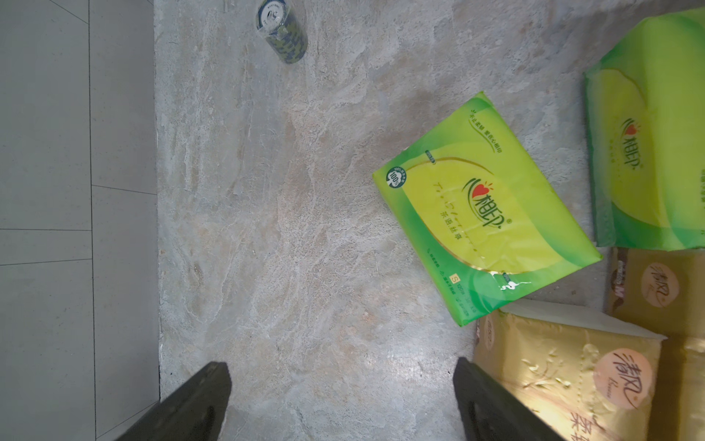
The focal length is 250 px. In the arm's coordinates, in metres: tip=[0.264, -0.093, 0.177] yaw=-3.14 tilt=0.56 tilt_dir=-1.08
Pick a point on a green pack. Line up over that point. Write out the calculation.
Green pack: pixel (498, 239)
Spot straight below the gripper: (389, 284)
Error right in the picture ≈ 0.080 m
Error up in the picture ≈ 0.045 m
Picture right, in the arm's axes = (cos(yaw), sin(yaw)) = (cos(-3.14), sin(-3.14)) = (-1.000, -0.002)
Picture up, in the arm's axes = (-sin(yaw), cos(yaw)) = (0.002, -1.000)
Move = error right · picture right + error up · picture up = 0.080 · (-1.000, -0.002) + 0.045 · (0.002, -1.000) = (-0.080, -0.045) m
New position = tip + move = (0.264, -0.093) + (-0.080, -0.045) = (0.184, -0.138) m
Length of the move = √((-0.080)² + (-0.045)²) = 0.092 m
Already lined up (within 0.02 m)? 0.092 ≥ 0.02, so no
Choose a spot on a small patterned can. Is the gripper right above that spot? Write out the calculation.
Small patterned can: pixel (280, 28)
Spot straight below the gripper: (389, 284)
Error right in the picture ≈ -0.102 m
Error up in the picture ≈ 0.241 m
Picture right, in the arm's axes = (cos(yaw), sin(yaw)) = (cos(-3.14), sin(-3.14)) = (-1.000, -0.002)
Picture up, in the arm's axes = (-sin(yaw), cos(yaw)) = (0.002, -1.000)
Move = error right · picture right + error up · picture up = -0.102 · (-1.000, -0.002) + 0.241 · (0.002, -1.000) = (0.102, -0.241) m
New position = tip + move = (0.264, -0.093) + (0.102, -0.241) = (0.366, -0.334) m
Length of the move = √(0.102² + (-0.241)²) = 0.262 m
Lined up (within 0.02 m)? 0.262 ≥ 0.02, so no
